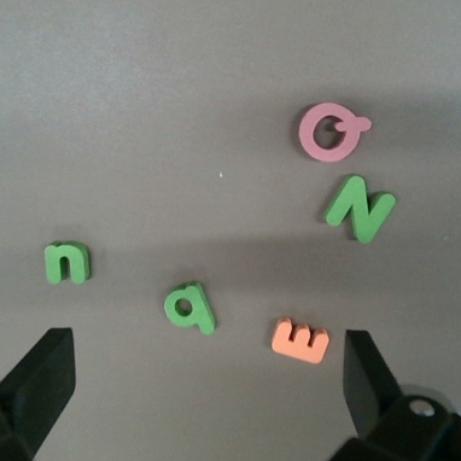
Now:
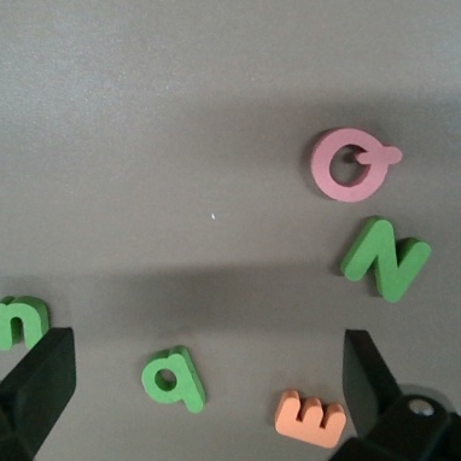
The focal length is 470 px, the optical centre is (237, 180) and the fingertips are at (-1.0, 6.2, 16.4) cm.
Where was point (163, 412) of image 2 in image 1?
[181, 334]
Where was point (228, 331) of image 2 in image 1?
[234, 268]
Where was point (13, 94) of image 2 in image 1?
[61, 78]
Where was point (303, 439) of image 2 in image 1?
[294, 356]
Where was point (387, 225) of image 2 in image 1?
[360, 180]
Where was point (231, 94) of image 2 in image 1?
[234, 77]
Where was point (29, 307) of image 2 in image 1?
[75, 248]
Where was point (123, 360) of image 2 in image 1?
[149, 291]
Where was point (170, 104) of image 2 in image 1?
[186, 85]
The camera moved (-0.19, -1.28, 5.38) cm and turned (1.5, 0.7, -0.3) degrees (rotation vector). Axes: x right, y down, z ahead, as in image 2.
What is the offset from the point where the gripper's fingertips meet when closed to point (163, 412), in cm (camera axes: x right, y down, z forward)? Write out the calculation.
Same point in image 1: (181, 334)
Lens distortion: small
Without the rotation = (181, 334) rotated by (-1.5, -0.7, 0.3) degrees = (174, 348)
Shift in y = 348 - 412 = -64 px
Pixels from centre = 348 - 180 = 168 px
Depth = (focal length × move down - pixels from centre × move ahead) / shift = (470 × (-1.28) - 168 × 5.38) / (-64) = (-601.6 - 903.84) / (-64) = -1505.44 / (-64) = 23.5 cm
Right of the camera ≈ -3.8 cm
Down from the camera ≈ 11.8 cm
From the fingertips = (right, down, depth) - fingertips = (-3.8, 11.8, 23.5) - (-1.0, 6.2, 16.4) = (-2.8, 5.6, 7.1) cm
Is that point where the fingertips would close? no
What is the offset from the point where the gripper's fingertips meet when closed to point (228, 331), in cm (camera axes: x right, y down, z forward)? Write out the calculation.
Same point in image 1: (234, 268)
Lens distortion: small
Without the rotation = (234, 268) rotated by (-1.5, -0.7, 0.3) degrees = (228, 281)
Shift in y = 281 - 331 = -50 px
Pixels from centre = 281 - 180 = 101 px
Depth = (focal length × move down - pixels from centre × move ahead) / shift = (470 × (-1.28) - 101 × 5.38) / (-50) = (-601.6 - 543.38) / (-50) = -1144.98 / (-50) = 22.9 cm
Right of the camera = (x - centre x) × depth / focal length = (228 - 237) × 22.9 / 470 = -0.4 cm
Down from the camera = (y - centre y) × depth / focal length = (331 - 180) × 22.9 / 470 = 7.4 cm
From the fingertips = (right, down, depth) - fingertips = (-0.4, 7.4, 22.9) - (-1.0, 6.2, 16.4) = (0.6, 1.2, 6.5) cm
Is that point where the fingertips would close? no
